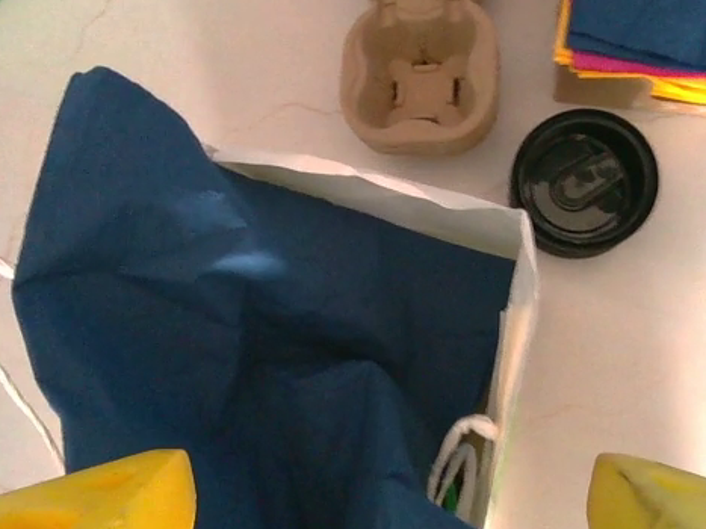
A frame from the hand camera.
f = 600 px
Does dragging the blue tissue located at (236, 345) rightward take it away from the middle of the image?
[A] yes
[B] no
[B]
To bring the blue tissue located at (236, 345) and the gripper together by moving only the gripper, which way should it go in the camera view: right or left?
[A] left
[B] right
[A]
